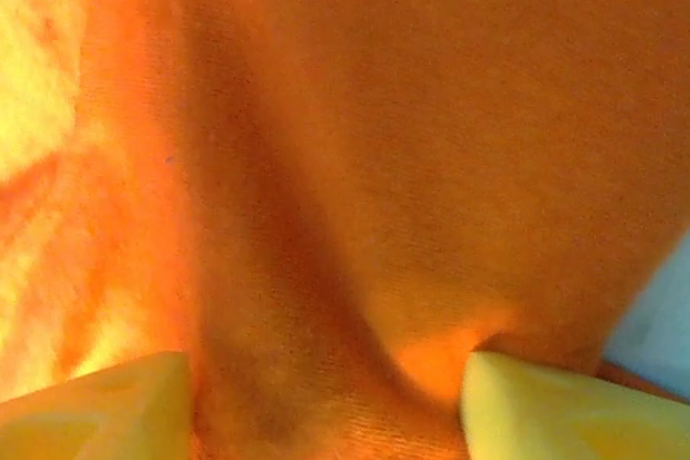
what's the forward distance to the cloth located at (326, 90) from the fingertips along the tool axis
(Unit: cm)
1.1 centimetres.
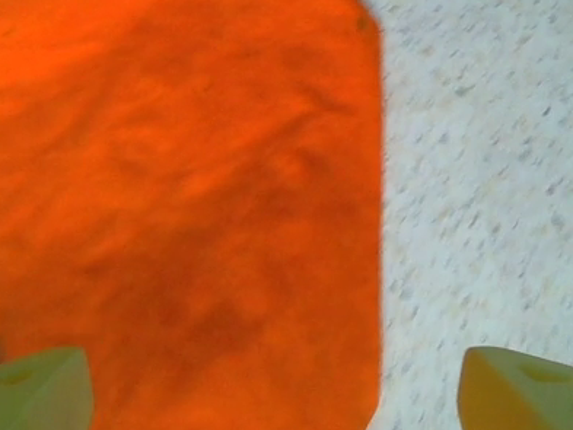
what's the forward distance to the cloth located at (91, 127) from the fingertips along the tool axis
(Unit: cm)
20.4 centimetres.
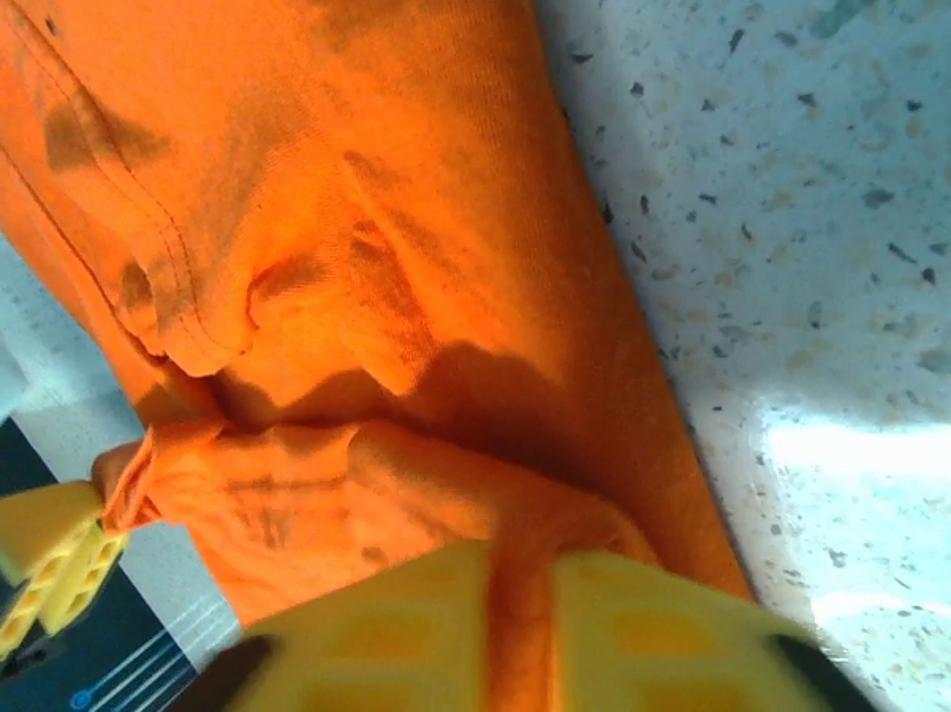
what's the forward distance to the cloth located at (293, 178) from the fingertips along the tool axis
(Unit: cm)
5.1 centimetres.
